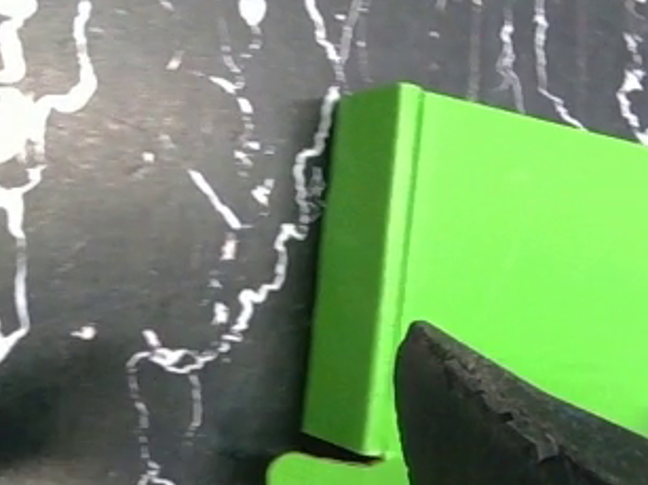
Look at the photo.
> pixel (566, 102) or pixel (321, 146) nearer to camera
pixel (321, 146)
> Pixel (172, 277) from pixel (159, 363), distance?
about 1.9 cm
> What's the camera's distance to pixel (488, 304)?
about 21.6 cm
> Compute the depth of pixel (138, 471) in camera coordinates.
about 19.4 cm
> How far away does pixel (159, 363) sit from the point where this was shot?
about 19.6 cm
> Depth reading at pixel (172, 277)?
about 19.7 cm
